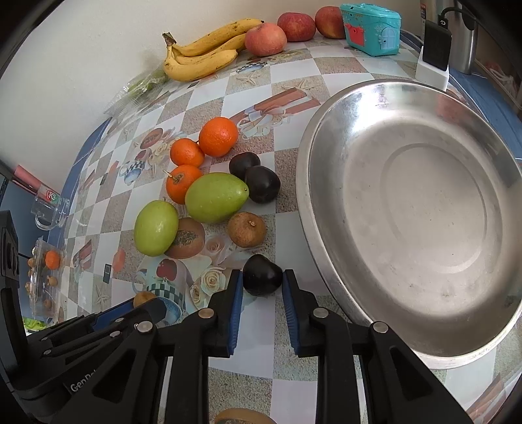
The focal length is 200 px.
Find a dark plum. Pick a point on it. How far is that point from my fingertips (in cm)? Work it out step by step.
Where the fingertips would meet: at (261, 279), depth ≈ 12.9 cm
Dark plum: at (261, 275), depth ≈ 11.9 cm
Forward = object depth − fingertip depth = 11.9 − 12.9 = -1.0 cm
Right of the fingertips ≈ 0.0 cm
Down from the fingertips ≈ -0.6 cm
Straight-line distance = √(forward² + right² + down²) = √((-1.0)² + 0.0² + (-0.6)²) = 1.2 cm
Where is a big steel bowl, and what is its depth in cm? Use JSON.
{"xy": [411, 215], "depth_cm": 11.4}
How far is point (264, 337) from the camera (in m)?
0.120
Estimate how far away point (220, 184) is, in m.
0.132
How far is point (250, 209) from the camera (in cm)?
15.7
